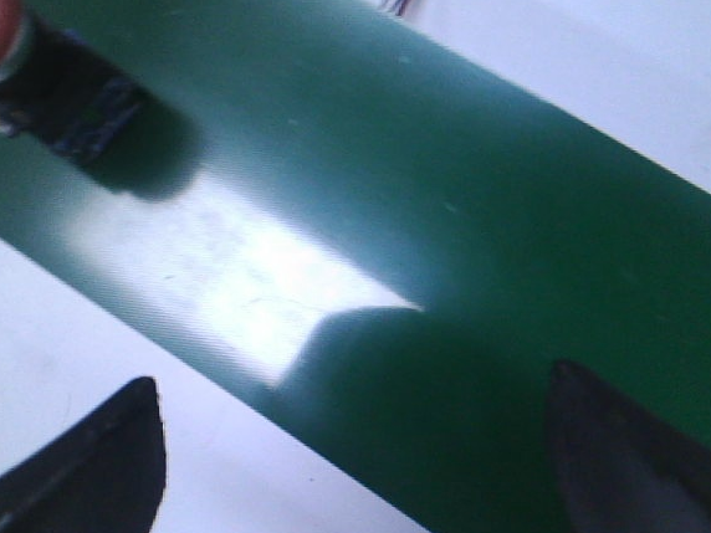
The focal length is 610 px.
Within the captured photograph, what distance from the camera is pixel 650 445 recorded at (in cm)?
8.4

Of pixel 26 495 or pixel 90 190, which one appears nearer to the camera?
pixel 26 495

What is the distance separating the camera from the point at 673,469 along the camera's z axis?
0.078 metres

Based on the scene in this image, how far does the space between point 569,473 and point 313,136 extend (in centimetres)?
14.2

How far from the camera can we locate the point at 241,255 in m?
0.209

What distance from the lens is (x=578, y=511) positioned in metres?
0.105

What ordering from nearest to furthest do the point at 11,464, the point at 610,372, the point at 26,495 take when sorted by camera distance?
the point at 26,495 < the point at 610,372 < the point at 11,464

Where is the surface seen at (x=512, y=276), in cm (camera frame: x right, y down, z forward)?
(5.2, 0.3, 20.3)

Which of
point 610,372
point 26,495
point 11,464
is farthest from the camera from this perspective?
point 11,464

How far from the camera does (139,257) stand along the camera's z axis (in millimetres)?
211

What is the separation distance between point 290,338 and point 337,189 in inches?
2.10

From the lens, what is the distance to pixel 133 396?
10.4 cm

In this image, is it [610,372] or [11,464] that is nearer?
[610,372]

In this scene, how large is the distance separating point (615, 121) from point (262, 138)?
0.165 metres

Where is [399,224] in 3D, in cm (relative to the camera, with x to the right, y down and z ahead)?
(1.5, -1.4, 20.7)

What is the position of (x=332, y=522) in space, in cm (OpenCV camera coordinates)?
(-1.0, 10.9, 26.4)

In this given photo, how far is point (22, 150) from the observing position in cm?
21.7

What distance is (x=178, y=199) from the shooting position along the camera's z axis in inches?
8.33

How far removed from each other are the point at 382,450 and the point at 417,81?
12.6 cm

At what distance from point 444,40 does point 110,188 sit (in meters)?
0.166

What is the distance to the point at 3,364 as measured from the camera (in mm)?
278

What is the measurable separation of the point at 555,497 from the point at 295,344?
9.6 centimetres
